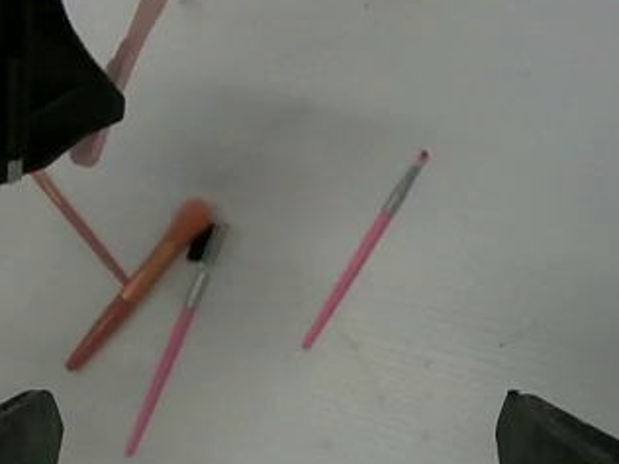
| closer: the spot at (181, 67) or the spot at (396, 329) | The spot at (396, 329) |
| distance the spot at (53, 265) to the spot at (304, 427) | 17 cm |
| the spot at (382, 374) depth estimate | 38 cm |
